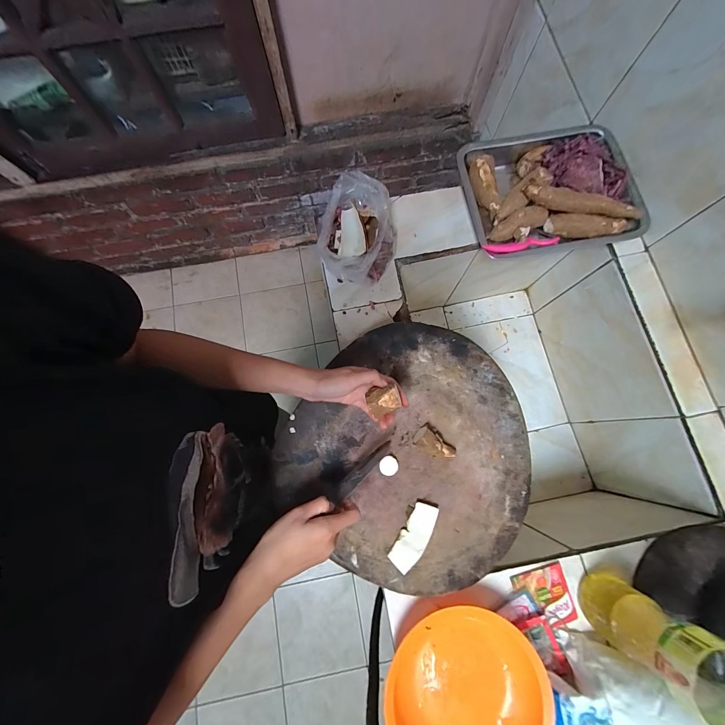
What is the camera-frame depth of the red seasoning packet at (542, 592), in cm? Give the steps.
Edges: (536, 567), (557, 627)
Actual size across the view ~ 9.1 cm
Apparent size = sqrt((557 - 536)**2 + (627 - 567)**2) = 64 px
Focal length ~ 310 px
Distance from the camera = focal length * actual size / apparent size = 310 * 9.1 / 64 = 44.1 cm
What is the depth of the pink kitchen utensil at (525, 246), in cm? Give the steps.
Edges: (484, 251), (560, 238)
Actual size across the view ~ 13.2 cm
Apparent size = sqrt((560 - 484)**2 + (251 - 238)**2) = 77 px
Distance from the camera = focal length * actual size / apparent size = 310 * 13.2 / 77 = 53.1 cm
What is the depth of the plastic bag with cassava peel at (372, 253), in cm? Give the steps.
Edges: (357, 169), (357, 285)
Actual size across the view ~ 19.8 cm
Apparent size = 285 - 169 = 116 px
Distance from the camera = focal length * actual size / apparent size = 310 * 19.8 / 116 = 52.9 cm
